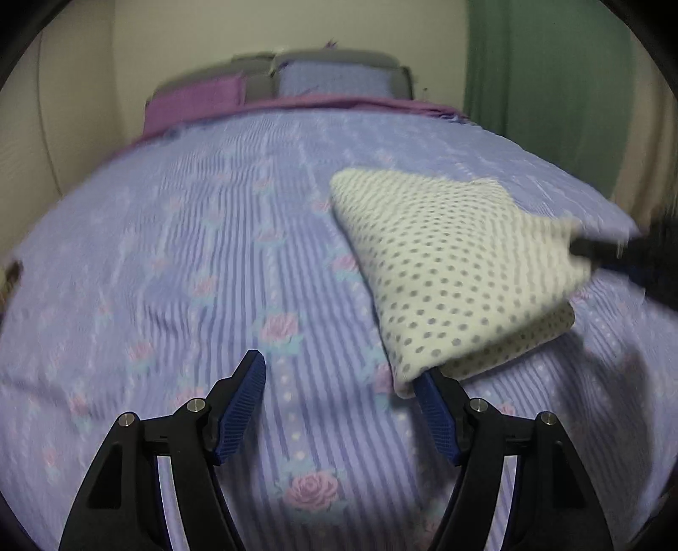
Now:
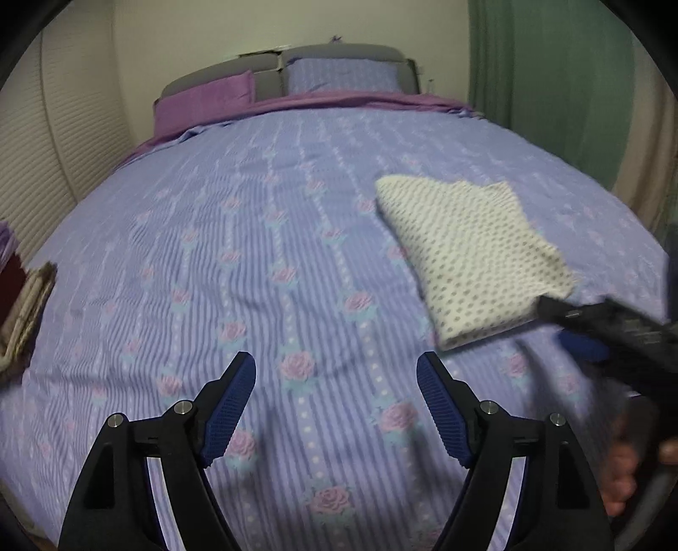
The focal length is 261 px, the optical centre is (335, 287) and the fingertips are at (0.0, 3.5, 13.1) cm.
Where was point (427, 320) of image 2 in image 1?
[378, 353]
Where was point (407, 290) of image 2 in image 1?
[354, 313]
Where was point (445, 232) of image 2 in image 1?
[412, 229]
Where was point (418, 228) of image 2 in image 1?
[374, 224]
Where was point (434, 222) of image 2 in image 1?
[398, 218]
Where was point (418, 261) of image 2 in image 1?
[372, 270]
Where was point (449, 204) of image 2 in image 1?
[423, 198]
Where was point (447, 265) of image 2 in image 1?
[410, 271]
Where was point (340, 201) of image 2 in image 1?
[291, 200]
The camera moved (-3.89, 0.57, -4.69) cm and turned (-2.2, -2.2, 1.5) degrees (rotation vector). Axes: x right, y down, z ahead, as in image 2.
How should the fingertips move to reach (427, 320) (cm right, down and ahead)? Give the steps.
Match in image 1: (378, 353)
Lens distortion: too large to triangulate
Depth ≈ 17.6 cm
Right of the camera ≈ 6.5 cm
Down from the camera ≈ 2.3 cm
From the fingertips = (right, down, depth) - fingertips = (6.5, 2.3, 17.6) - (0.0, 3.5, 13.1) = (6.5, -1.2, 4.5) cm
Between the fingers? no
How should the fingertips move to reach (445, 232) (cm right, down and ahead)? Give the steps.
Match in image 1: (412, 229)
Lens distortion: too large to triangulate
Depth ≈ 21.3 cm
Right of the camera ≈ 9.7 cm
Down from the camera ≈ -4.9 cm
From the fingertips = (right, down, depth) - fingertips = (9.7, -4.9, 21.3) - (0.0, 3.5, 13.1) = (9.7, -8.4, 8.2) cm
Between the fingers? no
